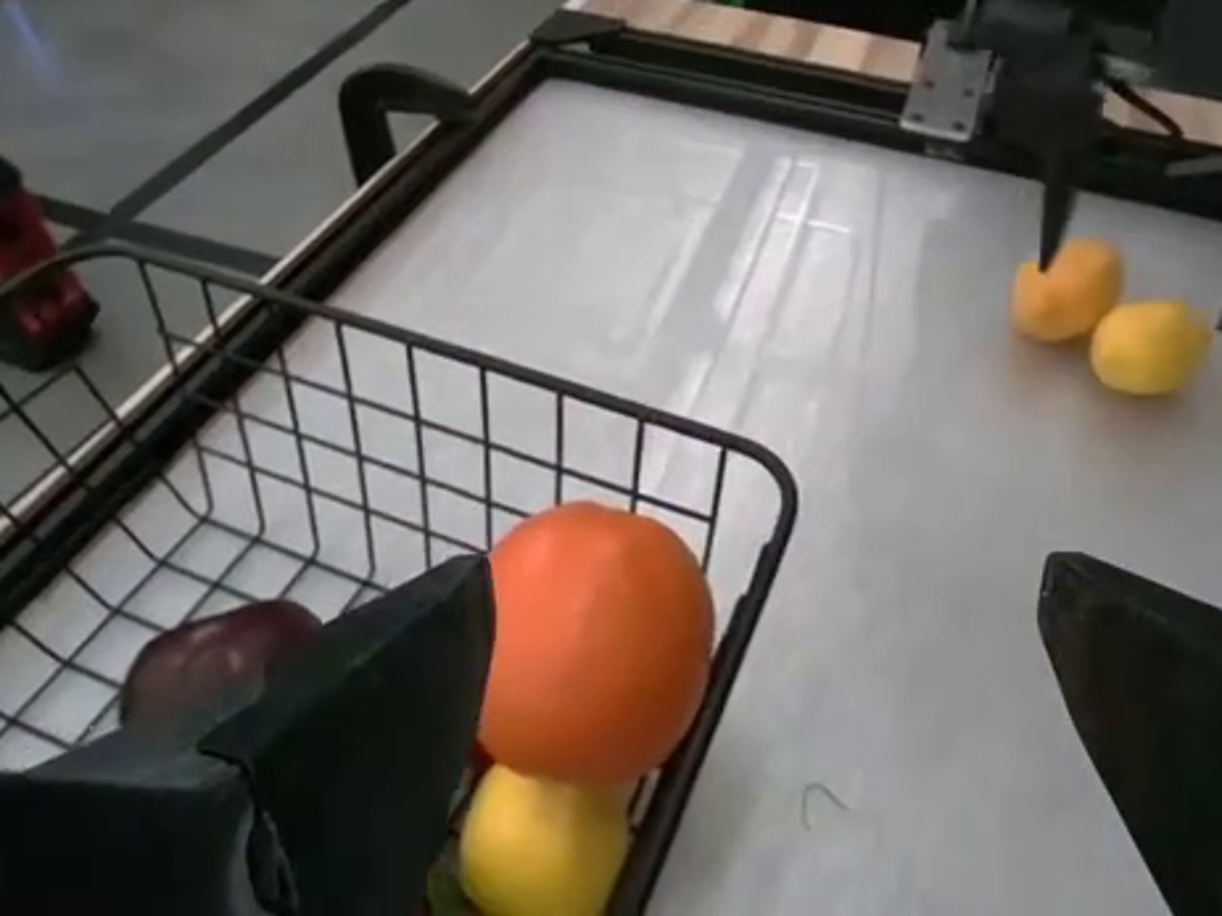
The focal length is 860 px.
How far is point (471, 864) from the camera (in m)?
0.24
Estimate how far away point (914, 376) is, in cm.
46.5
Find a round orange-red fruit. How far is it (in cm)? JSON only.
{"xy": [603, 589], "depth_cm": 21.9}
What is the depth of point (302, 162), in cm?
205.9
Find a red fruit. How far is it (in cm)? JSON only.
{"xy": [220, 650], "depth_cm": 26.8}
